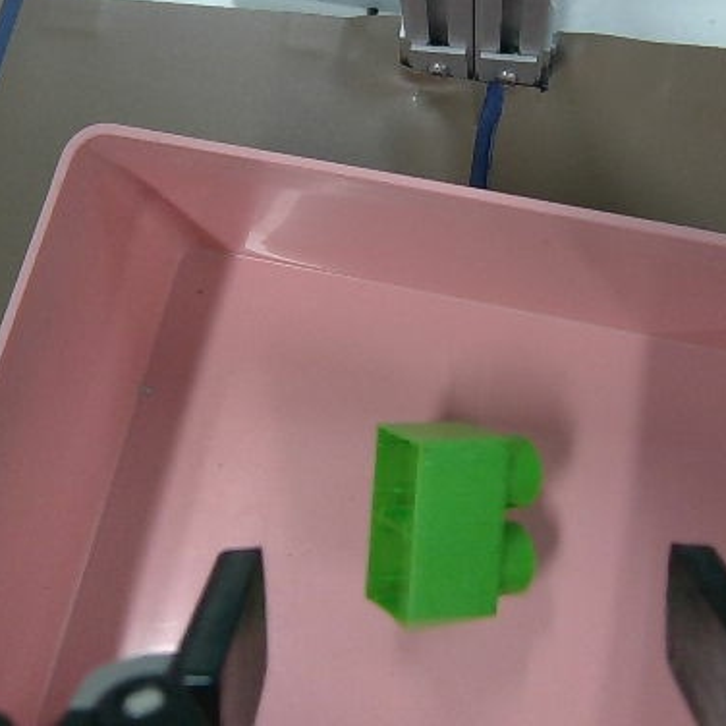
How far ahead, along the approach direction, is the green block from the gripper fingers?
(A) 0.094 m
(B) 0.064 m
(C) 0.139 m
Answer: (C) 0.139 m
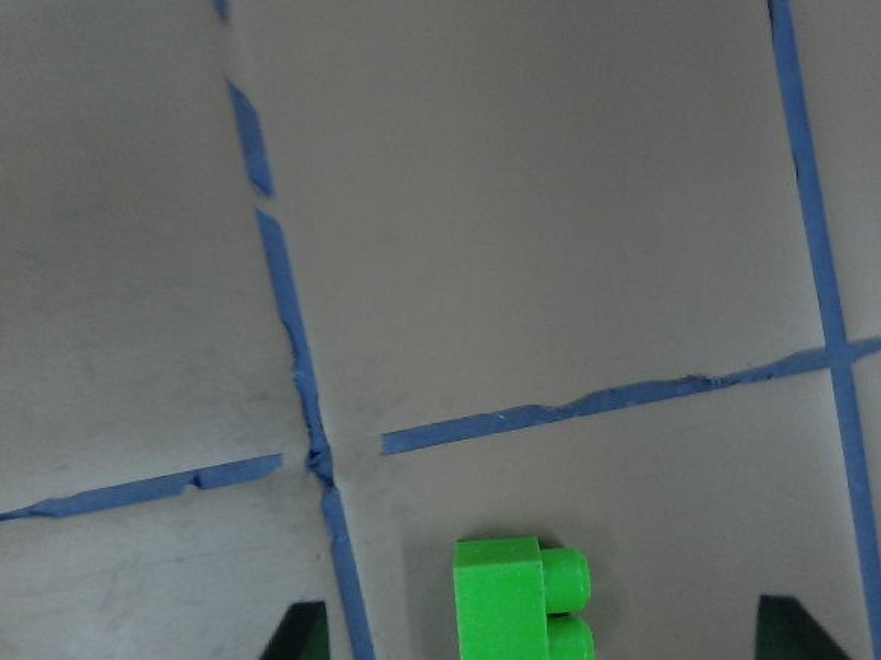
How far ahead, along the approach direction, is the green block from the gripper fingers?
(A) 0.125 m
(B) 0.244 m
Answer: (A) 0.125 m
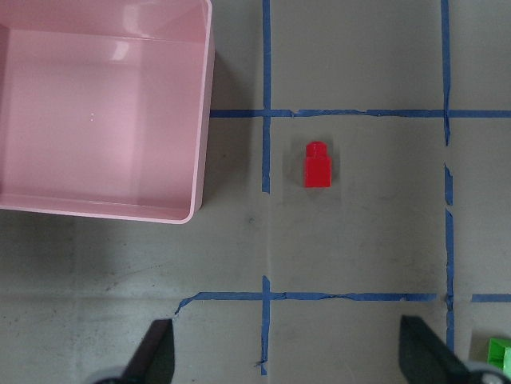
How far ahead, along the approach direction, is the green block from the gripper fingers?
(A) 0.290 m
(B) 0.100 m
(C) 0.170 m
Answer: (A) 0.290 m
